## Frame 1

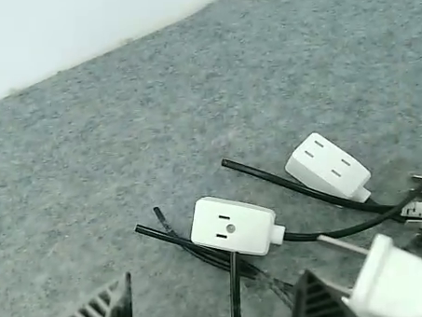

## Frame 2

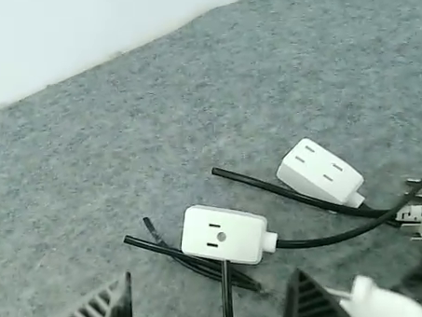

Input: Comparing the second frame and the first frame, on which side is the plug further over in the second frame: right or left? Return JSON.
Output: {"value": "left"}
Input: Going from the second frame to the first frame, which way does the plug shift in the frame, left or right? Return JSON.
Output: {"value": "right"}
